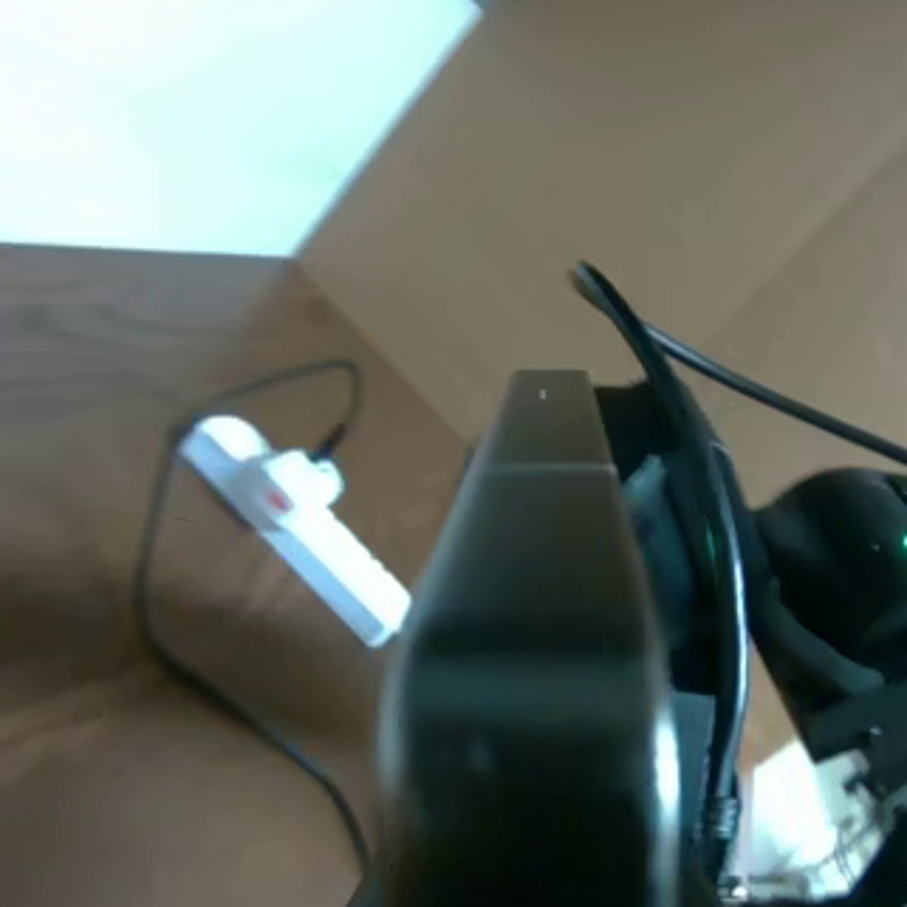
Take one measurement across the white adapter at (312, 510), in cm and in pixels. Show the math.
Real size ≈ 6.5 cm
Endpoints: (275, 547), (340, 484)
Size in the image = √((340 - 275)² + (547 - 484)²) = 91 px
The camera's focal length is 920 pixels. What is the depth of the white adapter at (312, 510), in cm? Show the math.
Depth = focal length × real size / size in the image = 920 × 6.5 / 91 = 65.7 cm
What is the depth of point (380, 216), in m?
1.05
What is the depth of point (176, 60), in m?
0.68
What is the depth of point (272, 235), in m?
1.01
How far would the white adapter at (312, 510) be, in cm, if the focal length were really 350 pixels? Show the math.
Depth = focal length × real size / size in the image = 350 × 6.5 / 91 = 25.0 cm
